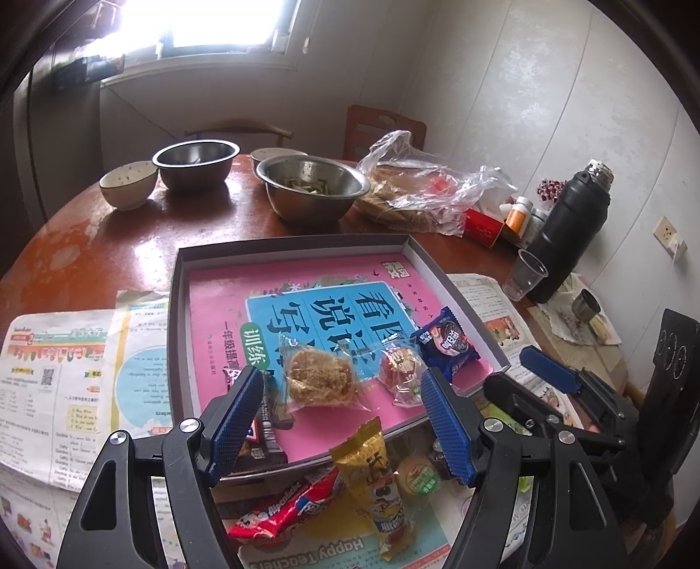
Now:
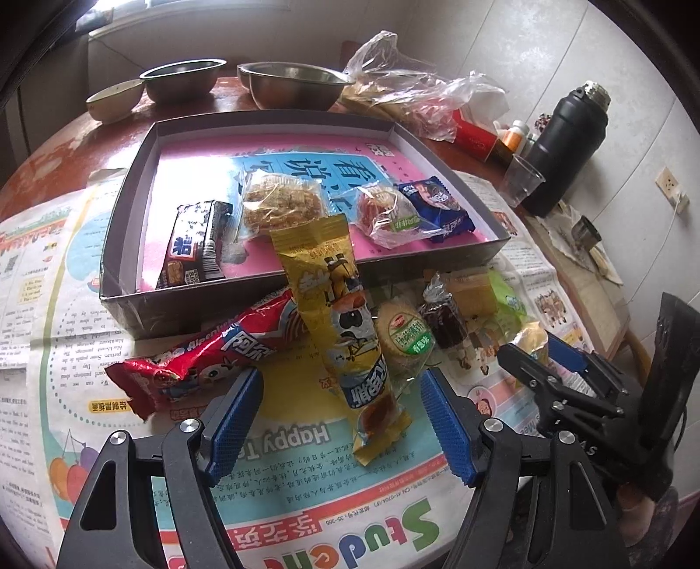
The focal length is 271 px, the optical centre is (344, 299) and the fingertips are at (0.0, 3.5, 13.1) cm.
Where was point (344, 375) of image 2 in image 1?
[377, 516]
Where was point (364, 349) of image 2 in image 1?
[391, 505]
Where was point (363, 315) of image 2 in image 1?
[391, 488]
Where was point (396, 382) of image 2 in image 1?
[410, 510]
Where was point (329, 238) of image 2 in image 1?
[367, 438]
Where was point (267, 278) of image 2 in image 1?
[320, 461]
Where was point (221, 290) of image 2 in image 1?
[288, 472]
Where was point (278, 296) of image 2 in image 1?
[330, 472]
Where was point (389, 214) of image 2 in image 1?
[409, 383]
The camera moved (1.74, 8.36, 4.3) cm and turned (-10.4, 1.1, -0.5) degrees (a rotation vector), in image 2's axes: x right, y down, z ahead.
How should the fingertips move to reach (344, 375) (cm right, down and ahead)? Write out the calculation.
In image 1: (377, 516)
Lens distortion: too large to triangulate
Estimated depth ≈ 11.4 cm
Right of the camera = (x - centre x) * depth / focal length = (344 - 344) * 11.4 / 271 = 0.0 cm
Down from the camera = (y - centre y) * depth / focal length = (375 - 299) * 11.4 / 271 = 3.2 cm
Offset = (right, down, depth) - fingertips = (0.0, 3.2, 11.4) - (0.0, 3.5, 13.1) = (0.0, -0.3, -1.7) cm
Would the fingertips close on that exact spot? yes
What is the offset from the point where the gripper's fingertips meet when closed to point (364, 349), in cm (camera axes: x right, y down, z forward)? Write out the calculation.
In image 1: (391, 505)
Lens distortion: too large to triangulate
Estimated depth ≈ 11.1 cm
Right of the camera = (x - centre x) * depth / focal length = (364 - 344) * 11.1 / 271 = 0.8 cm
Down from the camera = (y - centre y) * depth / focal length = (349 - 299) * 11.1 / 271 = 2.0 cm
Offset = (right, down, depth) - fingertips = (0.8, 2.0, 11.1) - (0.0, 3.5, 13.1) = (0.8, -1.5, -2.0) cm
Would the fingertips close on that exact spot? no
